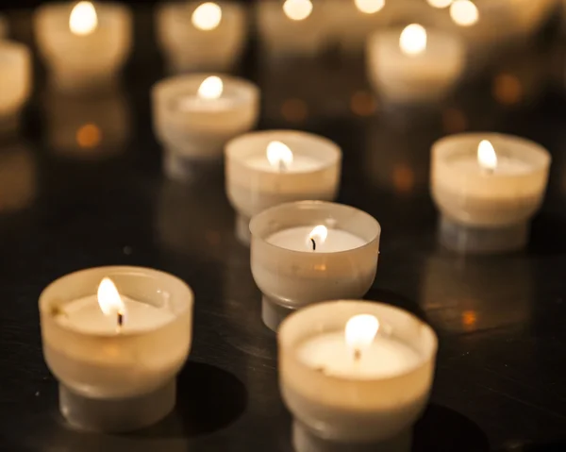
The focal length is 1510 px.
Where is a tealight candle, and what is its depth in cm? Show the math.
Location: (115, 344)
Endpoints: (109, 431), (123, 267)
Apparent size = sqrt((123 - 109)^2 + (431 - 267)^2) = 165 px
True size ≈ 5.8 cm
Depth = focal length * true size / apparent size = 1510 * 5.8 / 165 = 53.1 cm
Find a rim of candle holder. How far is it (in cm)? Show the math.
Location: (351, 309)
Endpoints: (279, 326), (438, 340)
Apparent size = sqrt((438 - 279)^2 + (340 - 326)^2) = 160 px
True size ≈ 5.6 cm
Depth = focal length * true size / apparent size = 1510 * 5.6 / 160 = 52.9 cm
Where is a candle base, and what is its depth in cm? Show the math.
Location: (117, 410)
Endpoints: (61, 413), (174, 406)
Apparent size = sqrt((174 - 61)^2 + (413 - 406)^2) = 113 px
True size ≈ 4.0 cm
Depth = focal length * true size / apparent size = 1510 * 4.0 / 113 = 53.5 cm
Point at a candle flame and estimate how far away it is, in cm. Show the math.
Location: (109, 298)
Endpoints: (103, 279), (116, 315)
Apparent size = sqrt((116 - 103)^2 + (315 - 279)^2) = 38 px
True size ≈ 1.4 cm
Depth = focal length * true size / apparent size = 1510 * 1.4 / 38 = 55.6 cm
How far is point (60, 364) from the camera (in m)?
0.519
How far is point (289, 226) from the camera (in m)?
0.628
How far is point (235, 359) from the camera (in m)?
0.575
